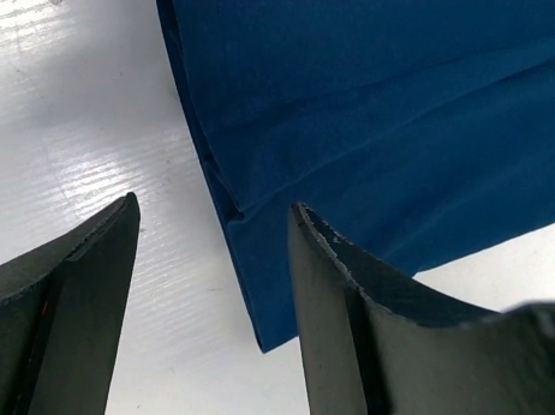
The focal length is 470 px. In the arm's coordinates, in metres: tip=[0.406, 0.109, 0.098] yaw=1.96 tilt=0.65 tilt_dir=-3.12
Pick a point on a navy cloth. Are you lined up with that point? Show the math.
Navy cloth: at (407, 77)
Going straight down, the gripper lands at: (174, 144)
Offset right in the picture ≈ 0.117 m
Offset up in the picture ≈ 0.032 m
Picture right, in the arm's axes = (cos(yaw), sin(yaw)) = (cos(1.96), sin(1.96)) = (-0.379, 0.925)
Picture up, in the arm's axes = (-sin(yaw), cos(yaw)) = (-0.925, -0.379)
Move = offset right × picture right + offset up × picture up = 0.117 × (-0.379, 0.925) + 0.032 × (-0.925, -0.379) = (-0.074, 0.096) m
Goal = tip + move = (0.406, 0.109) + (-0.074, 0.096) = (0.332, 0.205) m
Distance to move = √((-0.074)² + 0.096²) = 0.121 m
Lined up (within 0.02 m)? 0.121 ≥ 0.02, so no
